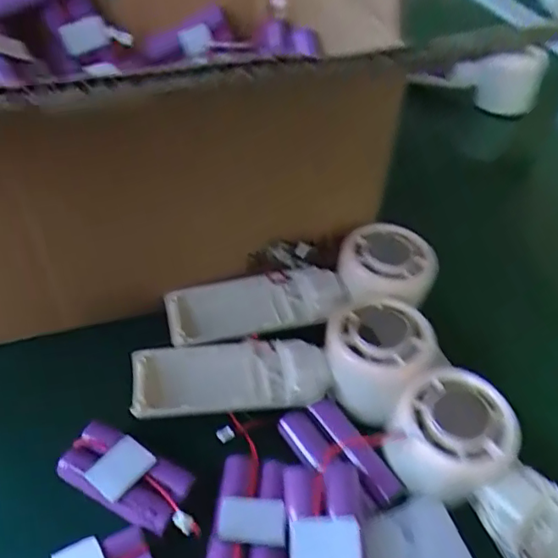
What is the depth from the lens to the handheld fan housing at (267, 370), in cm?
30.8
